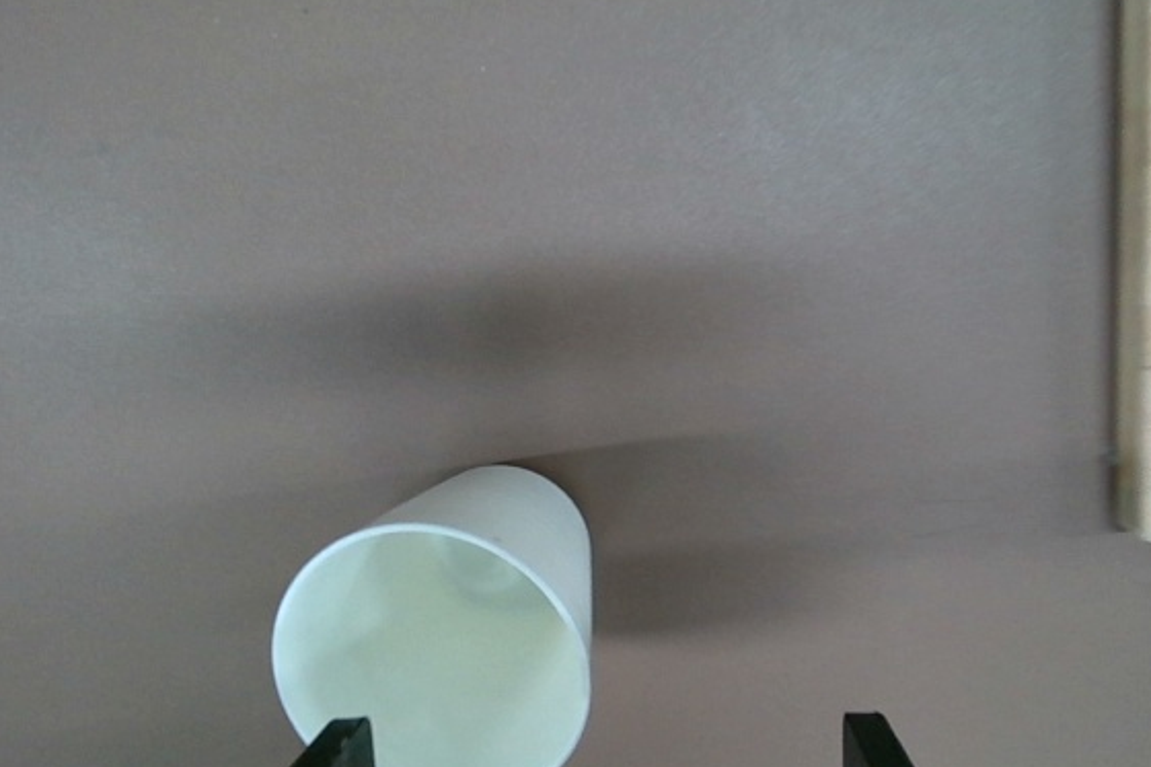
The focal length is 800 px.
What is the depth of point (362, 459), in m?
0.258
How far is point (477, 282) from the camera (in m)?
0.242
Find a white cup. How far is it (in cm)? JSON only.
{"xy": [438, 624], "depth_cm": 24.4}
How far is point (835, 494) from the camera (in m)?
0.255
